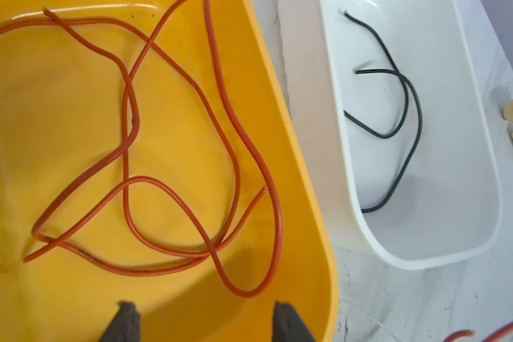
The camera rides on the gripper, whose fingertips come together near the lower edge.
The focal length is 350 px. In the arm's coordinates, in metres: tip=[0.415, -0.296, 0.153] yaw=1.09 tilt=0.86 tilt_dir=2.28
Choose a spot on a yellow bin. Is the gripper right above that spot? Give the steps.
Yellow bin: pixel (260, 44)
Spot straight below the gripper: (122, 285)
Offset right in the picture ≈ 0.060 m
Offset up in the picture ≈ 0.125 m
Picture right, in the arm's axes = (cos(yaw), sin(yaw)) = (cos(1.09), sin(1.09)) = (0.462, 0.887)
Picture up, in the arm's axes = (-sin(yaw), cos(yaw)) = (-0.887, 0.462)
Move = offset right × picture right + offset up × picture up = 0.060 × (0.462, 0.887) + 0.125 × (-0.887, 0.462) = (-0.083, 0.111) m
Goal = tip + move = (0.415, -0.296) + (-0.083, 0.111) = (0.332, -0.185) m
Length of the move = √((-0.083)² + 0.111²) = 0.139 m
Lined up (within 0.02 m)? 0.139 ≥ 0.02, so no
